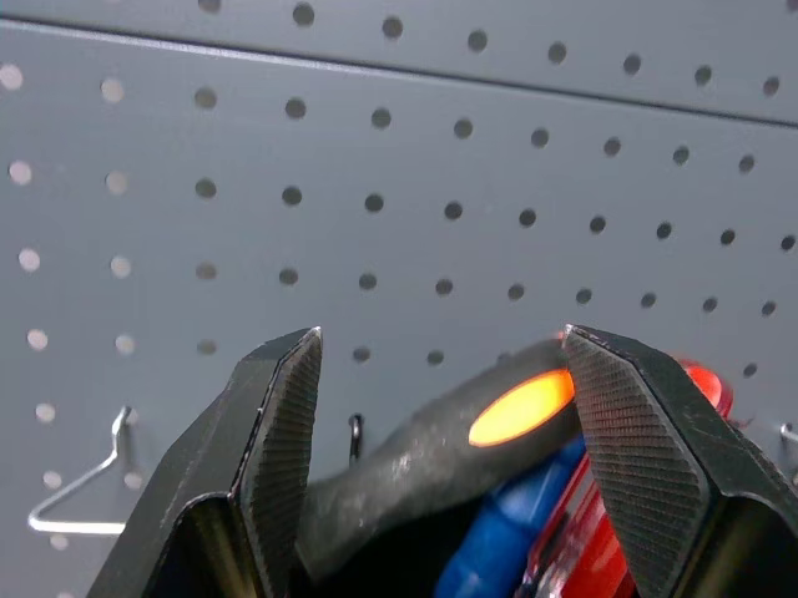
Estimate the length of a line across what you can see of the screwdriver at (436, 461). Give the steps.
Actual span ≈ 2.0 cm
Endpoints: (412, 417), (458, 503)
Apparent span = √((458 - 412)² + (503 - 417)²) = 98 px
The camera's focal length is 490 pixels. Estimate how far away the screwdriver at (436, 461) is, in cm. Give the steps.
Depth = focal length × actual span / apparent span = 490 × 2.0 / 98 = 10.0 cm
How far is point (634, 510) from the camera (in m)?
0.07
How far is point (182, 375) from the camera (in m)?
0.17
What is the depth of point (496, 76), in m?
0.16
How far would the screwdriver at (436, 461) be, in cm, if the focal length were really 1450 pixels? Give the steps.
Depth = focal length × actual span / apparent span = 1450 × 2.0 / 98 = 29.6 cm
